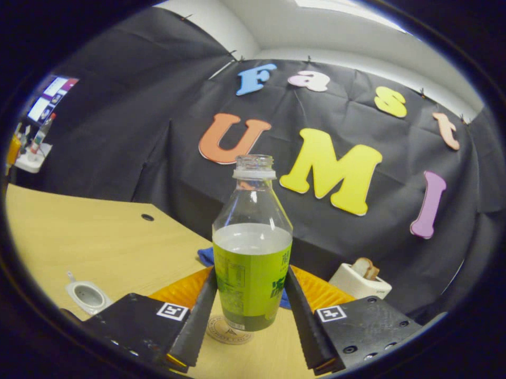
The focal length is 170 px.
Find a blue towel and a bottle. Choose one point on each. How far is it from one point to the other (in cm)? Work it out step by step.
Blue towel: at (205, 253), depth ~ 45.2 cm
Bottle: at (252, 229), depth ~ 11.1 cm
Difference in the image plane ~ 22.4 cm
Depth difference = 45.2 - 11.1 = 34.1 cm
Straight-line distance = sqrt(difference in the image plane**2 + depth difference**2) = sqrt(22.4**2 + 34.1**2) = 40.8 cm
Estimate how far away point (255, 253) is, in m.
0.103
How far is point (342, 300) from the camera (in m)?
0.075
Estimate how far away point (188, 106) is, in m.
0.926
